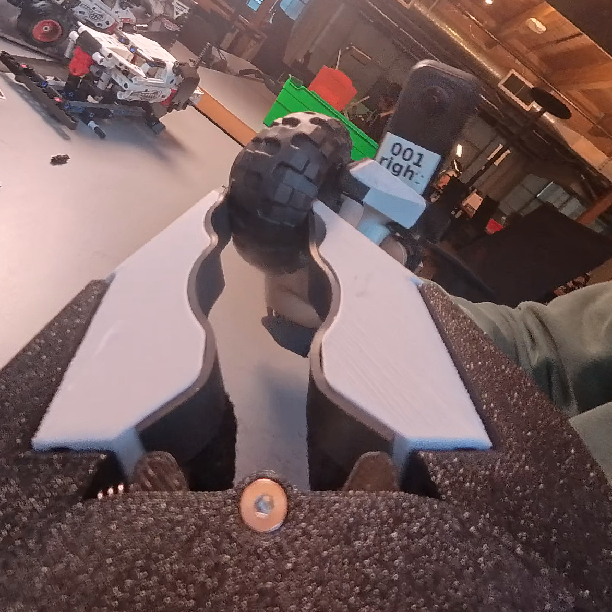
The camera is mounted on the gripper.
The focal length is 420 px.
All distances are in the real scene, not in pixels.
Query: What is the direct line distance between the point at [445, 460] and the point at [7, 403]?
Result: 0.069 m
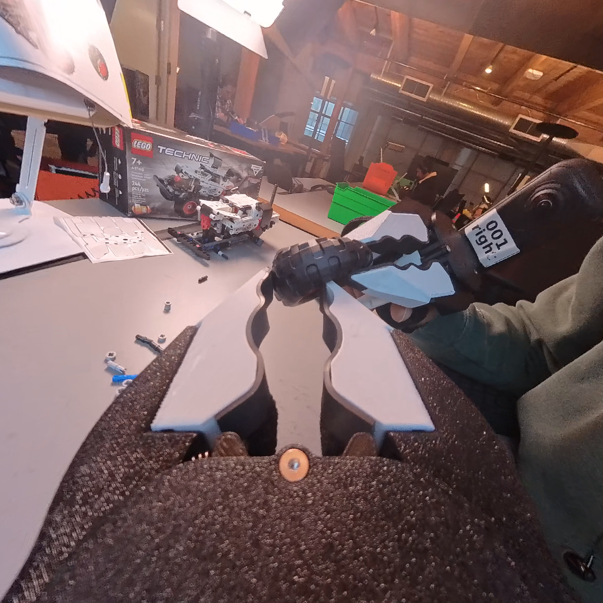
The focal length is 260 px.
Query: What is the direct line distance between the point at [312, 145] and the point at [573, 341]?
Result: 5.496 m
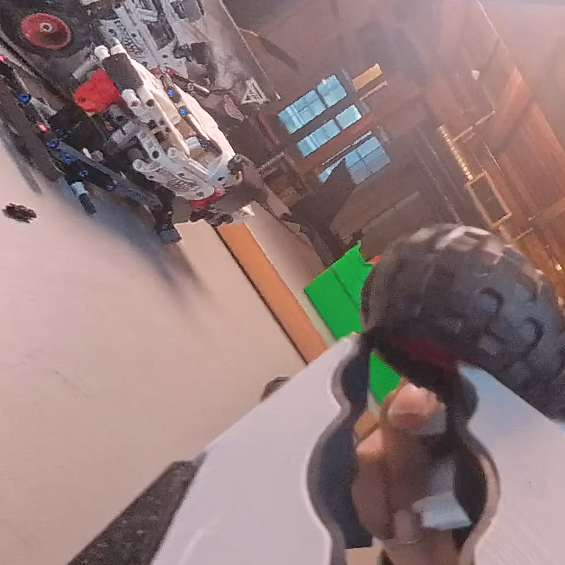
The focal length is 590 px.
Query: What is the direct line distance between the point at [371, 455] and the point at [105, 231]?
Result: 0.260 m
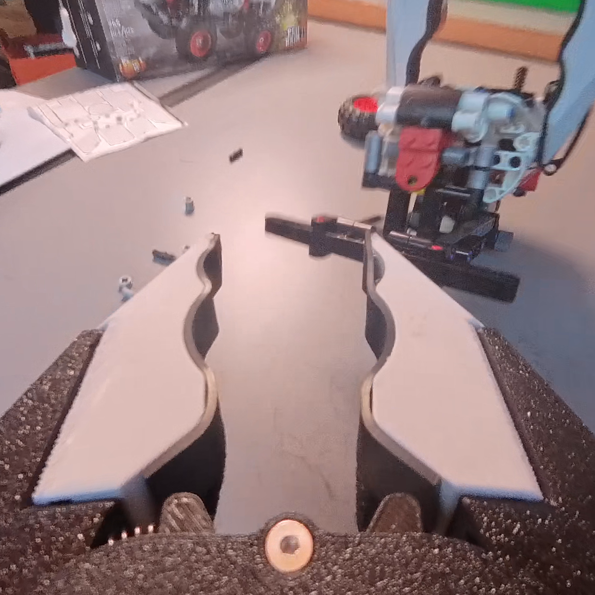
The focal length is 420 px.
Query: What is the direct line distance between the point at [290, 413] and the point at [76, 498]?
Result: 0.147 m
